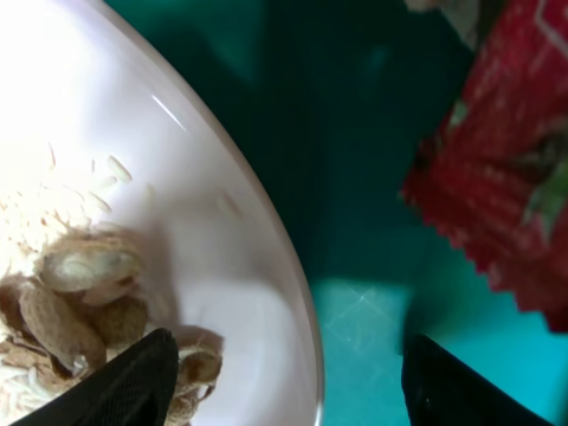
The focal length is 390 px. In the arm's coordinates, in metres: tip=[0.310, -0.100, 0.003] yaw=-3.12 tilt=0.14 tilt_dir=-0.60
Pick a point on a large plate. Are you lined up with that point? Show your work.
Large plate: at (46, 72)
Where the gripper would land: (287, 350)
Error right in the picture ≈ -0.048 m
Error up in the picture ≈ 0.064 m
Picture right, in the arm's axes = (cos(yaw), sin(yaw)) = (cos(-3.12), sin(-3.12)) = (-1.000, -0.022)
Picture up, in the arm's axes = (-sin(yaw), cos(yaw)) = (0.022, -1.000)
Move = error right × picture right + error up × picture up = -0.048 × (-1.000, -0.022) + 0.064 × (0.022, -1.000) = (0.049, -0.063) m
New position = tip + move = (0.310, -0.100) + (0.049, -0.063) = (0.359, -0.163) m
Length of the move = √(0.049² + (-0.063)²) = 0.080 m
Lined up (within 0.02 m)? 0.080 ≥ 0.02, so no
